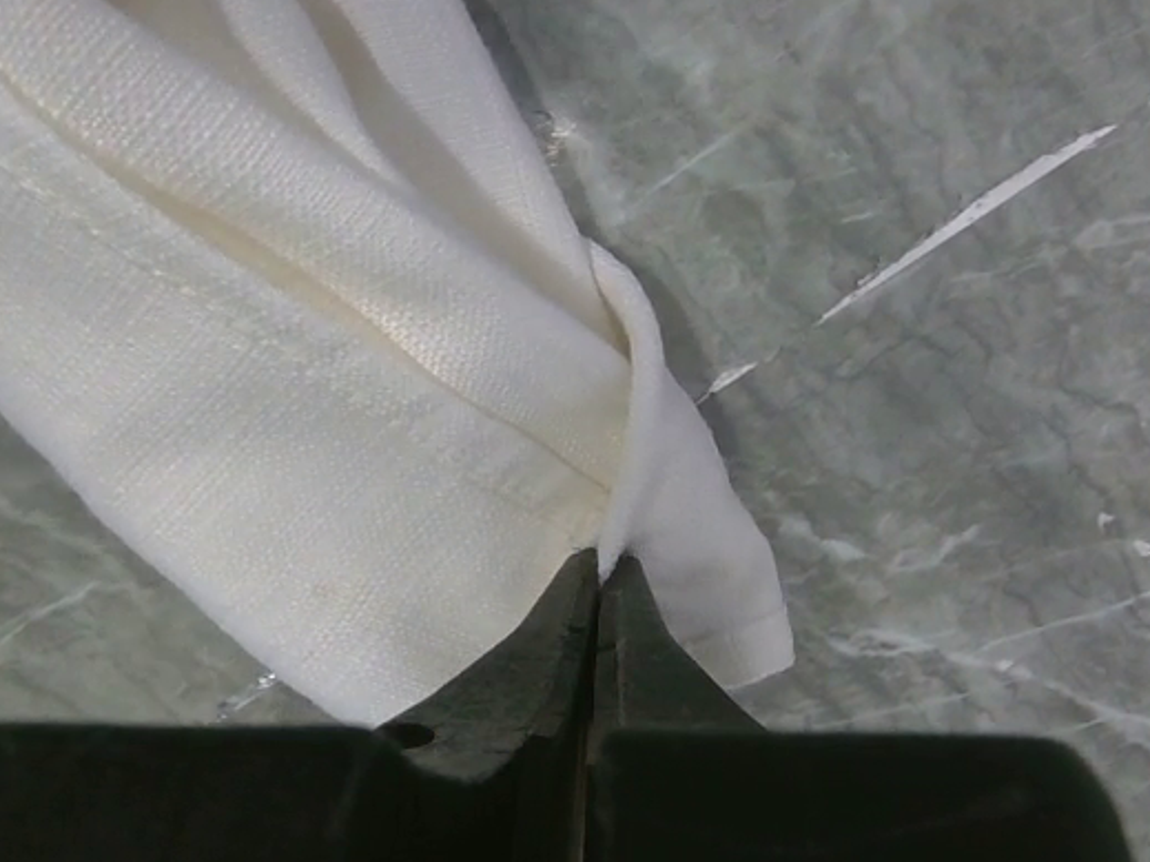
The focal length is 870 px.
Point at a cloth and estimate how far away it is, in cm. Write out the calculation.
Pixel: (244, 240)
Opposite edges: (65, 476), (550, 182)
Span in the image = sqrt((550 - 65)^2 + (476 - 182)^2) = 567 px
Actual span ≈ 9.0 cm
Depth = focal length * actual span / span in the image = 870 * 9.0 / 567 = 13.8 cm
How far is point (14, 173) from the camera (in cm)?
11.8
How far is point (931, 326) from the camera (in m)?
0.16
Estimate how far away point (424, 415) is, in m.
0.14
